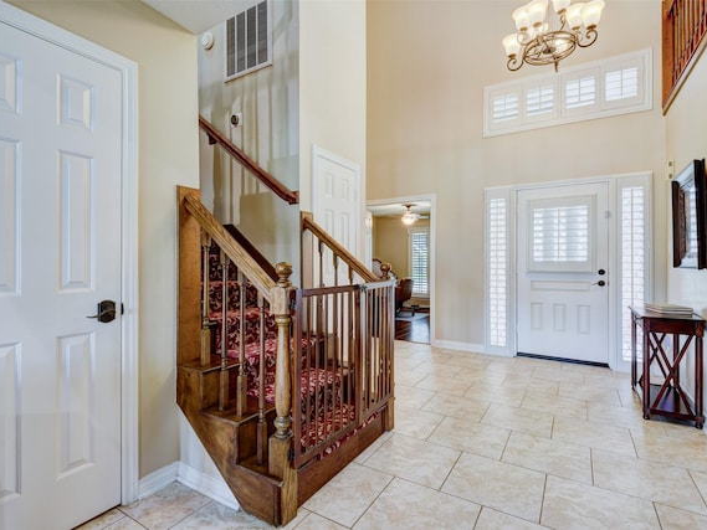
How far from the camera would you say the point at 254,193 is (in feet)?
11.3

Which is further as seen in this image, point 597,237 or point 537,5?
point 597,237

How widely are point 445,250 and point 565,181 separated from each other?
1589 mm

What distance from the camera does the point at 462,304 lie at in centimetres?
486

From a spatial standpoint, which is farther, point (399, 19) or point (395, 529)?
point (399, 19)

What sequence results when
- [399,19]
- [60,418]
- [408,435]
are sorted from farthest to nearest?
[399,19] > [408,435] > [60,418]

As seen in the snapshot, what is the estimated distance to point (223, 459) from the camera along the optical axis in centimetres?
182

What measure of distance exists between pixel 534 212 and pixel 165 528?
14.6ft

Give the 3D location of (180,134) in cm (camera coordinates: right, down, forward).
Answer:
(-96, -73, 206)

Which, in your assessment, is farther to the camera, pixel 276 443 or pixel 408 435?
pixel 408 435

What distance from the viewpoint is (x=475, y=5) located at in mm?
4715

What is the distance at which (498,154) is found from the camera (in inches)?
180

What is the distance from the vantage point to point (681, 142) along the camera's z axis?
3208 millimetres

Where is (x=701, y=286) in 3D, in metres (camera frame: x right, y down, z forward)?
(2.55, 0.15, 2.72)

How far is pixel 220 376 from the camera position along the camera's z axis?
194cm

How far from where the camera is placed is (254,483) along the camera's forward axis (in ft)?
5.61

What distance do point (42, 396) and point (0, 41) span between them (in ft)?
4.66

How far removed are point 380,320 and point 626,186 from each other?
329 centimetres

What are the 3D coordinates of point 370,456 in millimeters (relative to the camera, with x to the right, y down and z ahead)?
(106, 1174, 2270)

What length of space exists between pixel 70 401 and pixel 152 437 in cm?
47

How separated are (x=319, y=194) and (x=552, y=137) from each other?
292 centimetres

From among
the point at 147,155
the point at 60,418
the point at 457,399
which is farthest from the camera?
the point at 457,399

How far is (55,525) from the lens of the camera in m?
1.58
